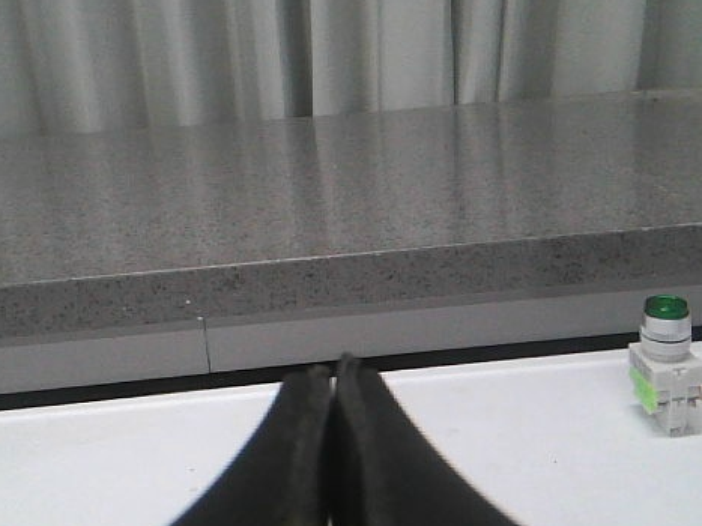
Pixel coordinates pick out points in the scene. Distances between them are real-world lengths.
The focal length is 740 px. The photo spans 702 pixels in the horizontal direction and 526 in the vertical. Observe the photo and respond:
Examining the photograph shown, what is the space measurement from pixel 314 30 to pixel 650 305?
74.9 cm

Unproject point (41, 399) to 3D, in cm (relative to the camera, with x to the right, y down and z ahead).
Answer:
(-22.8, 10.0, 54.2)

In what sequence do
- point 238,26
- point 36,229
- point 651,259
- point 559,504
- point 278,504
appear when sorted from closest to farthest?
1. point 278,504
2. point 559,504
3. point 651,259
4. point 36,229
5. point 238,26

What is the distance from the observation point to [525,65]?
1127 mm

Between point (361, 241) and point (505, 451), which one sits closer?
point (505, 451)

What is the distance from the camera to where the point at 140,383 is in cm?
54.4

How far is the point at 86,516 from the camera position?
41.6cm

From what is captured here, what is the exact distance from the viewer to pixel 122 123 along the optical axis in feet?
3.625

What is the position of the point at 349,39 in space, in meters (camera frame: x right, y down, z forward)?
(-0.002, -0.332, 1.092)

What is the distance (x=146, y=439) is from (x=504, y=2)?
855mm

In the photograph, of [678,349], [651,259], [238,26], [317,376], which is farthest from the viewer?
[238,26]

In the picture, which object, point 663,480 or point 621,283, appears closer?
point 663,480

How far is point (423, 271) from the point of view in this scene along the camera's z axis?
520 mm

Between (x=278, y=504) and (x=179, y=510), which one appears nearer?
(x=278, y=504)

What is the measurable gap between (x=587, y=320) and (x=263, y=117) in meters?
0.701

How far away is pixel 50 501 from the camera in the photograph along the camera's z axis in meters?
0.430

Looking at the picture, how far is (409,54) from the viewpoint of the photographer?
3.559 feet

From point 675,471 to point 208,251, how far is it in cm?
33.3

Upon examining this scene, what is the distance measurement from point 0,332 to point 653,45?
105.7cm

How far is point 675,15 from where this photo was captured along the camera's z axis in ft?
3.875

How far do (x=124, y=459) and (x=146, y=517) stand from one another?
0.064m

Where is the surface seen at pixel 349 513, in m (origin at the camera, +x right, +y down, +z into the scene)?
(0.000, 0.031, 0.093)

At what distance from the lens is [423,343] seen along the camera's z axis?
1.826ft
